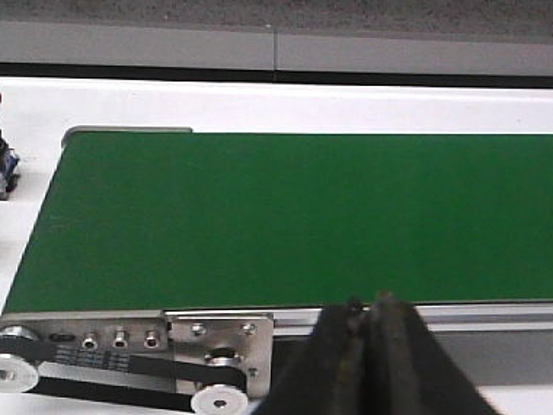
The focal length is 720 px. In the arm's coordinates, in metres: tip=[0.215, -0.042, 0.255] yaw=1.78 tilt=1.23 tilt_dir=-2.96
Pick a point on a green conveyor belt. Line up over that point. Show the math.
Green conveyor belt: pixel (156, 219)
Going straight down, the gripper lands: below the image
Error right in the image ≈ -0.098 m
Error up in the image ≈ 0.229 m
Image right, in the arm's axes = (cos(yaw), sin(yaw)) = (cos(1.78), sin(1.78)) = (-0.208, 0.978)
Image up, in the arm's axes = (-sin(yaw), cos(yaw)) = (-0.978, -0.208)
Move = error right · image right + error up · image up = -0.098 · (-0.208, 0.978) + 0.229 · (-0.978, -0.208) = (-0.204, -0.143) m
Goal = tip + move = (0.215, -0.042) + (-0.204, -0.143) = (0.011, -0.185) m
Length of the move = √((-0.204)² + (-0.143)²) = 0.249 m
Already lined up (within 0.02 m)? 0.249 ≥ 0.02, so no
